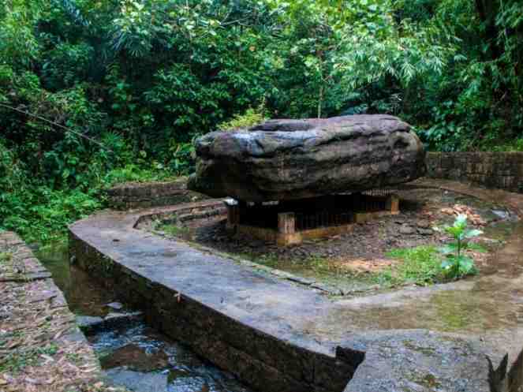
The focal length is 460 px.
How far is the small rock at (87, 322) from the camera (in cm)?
394.5
